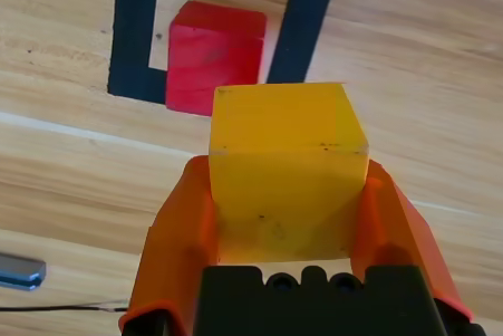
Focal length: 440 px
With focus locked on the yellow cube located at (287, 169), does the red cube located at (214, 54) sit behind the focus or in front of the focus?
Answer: behind the focus
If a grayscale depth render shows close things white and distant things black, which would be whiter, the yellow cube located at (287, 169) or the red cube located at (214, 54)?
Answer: the yellow cube
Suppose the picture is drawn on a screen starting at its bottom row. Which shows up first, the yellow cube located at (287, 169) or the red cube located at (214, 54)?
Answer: the yellow cube
